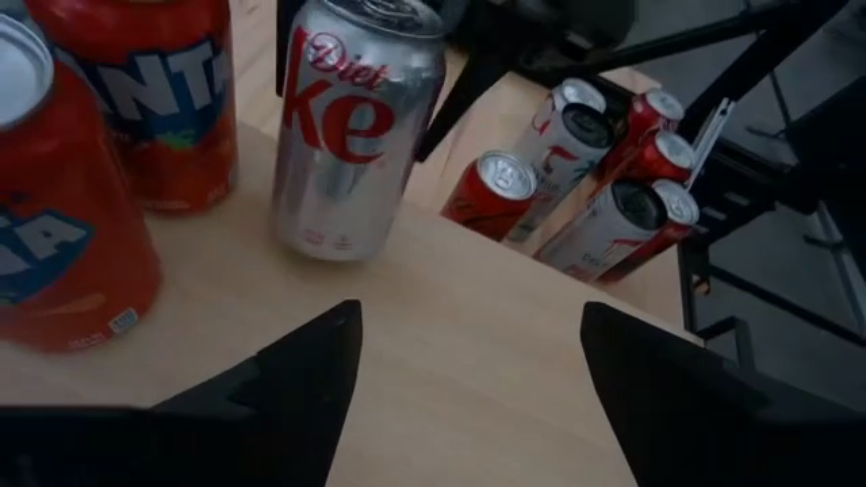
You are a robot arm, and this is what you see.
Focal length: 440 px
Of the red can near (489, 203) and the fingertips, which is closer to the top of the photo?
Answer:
The red can near (489, 203) is closer to the top edge than the fingertips.
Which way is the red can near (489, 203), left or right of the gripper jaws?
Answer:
Right!
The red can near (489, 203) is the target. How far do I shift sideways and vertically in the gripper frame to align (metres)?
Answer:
The gripper should go 0.033 metres to the right and 0.035 metres down.
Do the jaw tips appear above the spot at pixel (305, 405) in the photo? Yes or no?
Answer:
Yes.
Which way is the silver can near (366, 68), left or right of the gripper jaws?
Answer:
Left!
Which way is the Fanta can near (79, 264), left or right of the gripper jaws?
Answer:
Left!
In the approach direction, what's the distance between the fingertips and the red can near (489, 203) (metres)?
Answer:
That'd be 0.258 metres.
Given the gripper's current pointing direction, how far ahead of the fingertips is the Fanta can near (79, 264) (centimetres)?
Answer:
Roughly 3.7 centimetres ahead of the tips.
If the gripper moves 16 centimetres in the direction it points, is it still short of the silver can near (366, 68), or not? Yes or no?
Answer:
No
